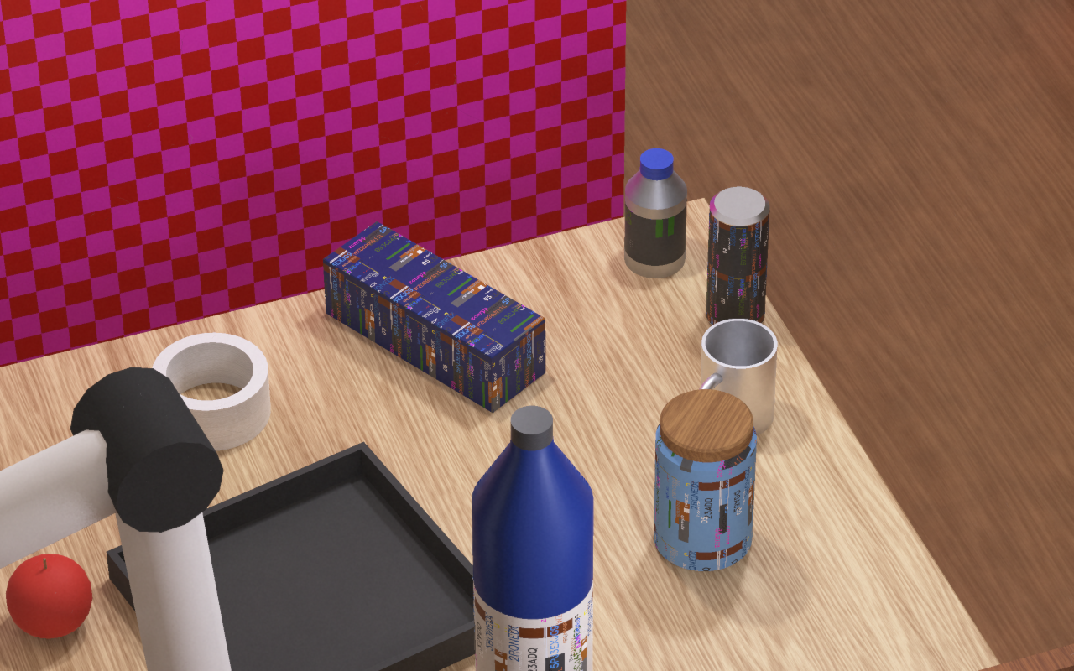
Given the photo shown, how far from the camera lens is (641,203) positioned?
339.9 cm

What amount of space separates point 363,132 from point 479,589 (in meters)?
0.98

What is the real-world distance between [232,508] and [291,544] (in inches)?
2.31

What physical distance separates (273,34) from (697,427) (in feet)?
2.23

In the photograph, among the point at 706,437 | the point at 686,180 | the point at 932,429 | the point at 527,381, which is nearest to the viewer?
the point at 706,437

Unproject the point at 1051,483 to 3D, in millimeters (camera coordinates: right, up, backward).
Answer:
(565, -163, -4151)

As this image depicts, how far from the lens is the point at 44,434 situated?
329.7cm

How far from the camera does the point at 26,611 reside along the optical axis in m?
3.07

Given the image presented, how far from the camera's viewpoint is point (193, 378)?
3.34 meters

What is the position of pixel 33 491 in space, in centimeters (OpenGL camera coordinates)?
(-33.8, -10.4, -253.2)

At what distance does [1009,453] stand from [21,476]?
6.118ft

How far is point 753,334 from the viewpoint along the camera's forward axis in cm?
328.6

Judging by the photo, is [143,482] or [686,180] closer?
[143,482]

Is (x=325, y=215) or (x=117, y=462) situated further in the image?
(x=325, y=215)

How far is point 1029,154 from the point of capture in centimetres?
458.3

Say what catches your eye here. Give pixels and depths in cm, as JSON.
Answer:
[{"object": "box", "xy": [435, 316], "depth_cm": 331.2}, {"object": "jar", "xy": [704, 480], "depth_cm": 308.9}]

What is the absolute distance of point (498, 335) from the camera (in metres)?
3.29

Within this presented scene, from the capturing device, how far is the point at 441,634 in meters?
3.11
